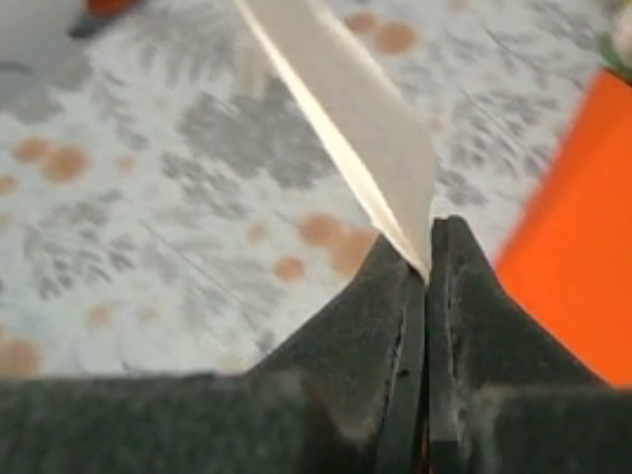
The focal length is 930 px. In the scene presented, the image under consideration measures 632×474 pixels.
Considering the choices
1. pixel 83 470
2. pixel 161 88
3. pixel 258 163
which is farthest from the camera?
pixel 161 88

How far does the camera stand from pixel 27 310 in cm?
76.1

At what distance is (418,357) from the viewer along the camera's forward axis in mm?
90

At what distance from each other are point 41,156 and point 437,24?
1.202 feet

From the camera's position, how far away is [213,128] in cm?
81.4

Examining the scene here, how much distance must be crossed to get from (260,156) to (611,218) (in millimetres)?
301

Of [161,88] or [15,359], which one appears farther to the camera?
[161,88]

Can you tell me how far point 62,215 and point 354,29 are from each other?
0.977 ft

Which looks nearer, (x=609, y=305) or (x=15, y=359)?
(x=609, y=305)

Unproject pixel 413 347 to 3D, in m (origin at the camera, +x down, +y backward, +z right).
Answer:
(0.011, -0.092, 0.010)

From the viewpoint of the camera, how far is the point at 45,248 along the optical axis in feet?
2.581

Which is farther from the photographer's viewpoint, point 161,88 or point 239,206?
point 161,88

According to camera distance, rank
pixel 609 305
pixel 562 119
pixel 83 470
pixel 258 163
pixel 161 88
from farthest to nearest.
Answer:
1. pixel 161 88
2. pixel 258 163
3. pixel 562 119
4. pixel 609 305
5. pixel 83 470

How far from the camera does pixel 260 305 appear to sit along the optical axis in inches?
28.10

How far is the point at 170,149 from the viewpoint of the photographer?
2.668 ft

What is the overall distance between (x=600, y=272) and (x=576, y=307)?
30 mm

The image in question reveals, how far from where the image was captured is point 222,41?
86.7cm

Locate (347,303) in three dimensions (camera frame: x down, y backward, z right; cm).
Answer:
(0.7, -10.5, 0.4)

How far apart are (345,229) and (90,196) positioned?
0.734 ft

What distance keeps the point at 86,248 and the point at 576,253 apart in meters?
0.390

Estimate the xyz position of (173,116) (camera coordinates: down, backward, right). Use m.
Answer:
(-0.107, -0.832, -0.124)

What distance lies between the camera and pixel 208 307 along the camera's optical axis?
0.723 m

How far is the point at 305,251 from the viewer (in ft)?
2.393
